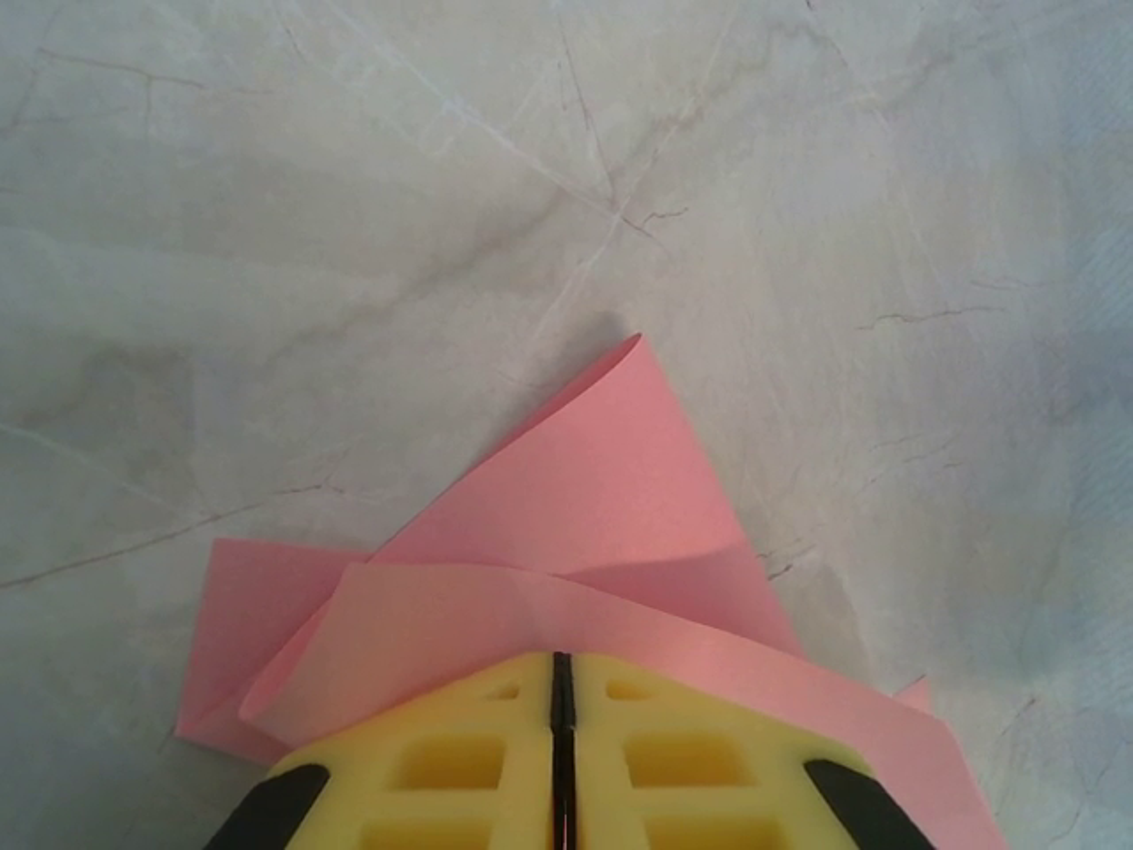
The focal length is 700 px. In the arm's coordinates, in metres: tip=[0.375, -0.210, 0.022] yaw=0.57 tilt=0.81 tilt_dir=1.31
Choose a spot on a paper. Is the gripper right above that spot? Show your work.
Paper: at (592, 539)
Where the gripper would land: (544, 683)
Error right in the picture ≈ 0.007 m
Error up in the picture ≈ 0.020 m
Picture right, in the arm's axes = (cos(yaw), sin(yaw)) = (cos(0.57), sin(0.57)) = (0.842, 0.540)
Picture up, in the arm's axes = (-sin(yaw), cos(yaw)) = (-0.540, 0.842)
Move = error right × picture right + error up × picture up = 0.007 × (0.842, 0.540) + 0.020 × (-0.540, 0.842) = (-0.005, 0.021) m
Goal = tip + move = (0.375, -0.210) + (-0.005, 0.021) = (0.370, -0.189) m
Length of the move = √((-0.005)² + 0.021²) = 0.022 m
Lined up (within 0.02 m)? 0.022 ≥ 0.02, so no
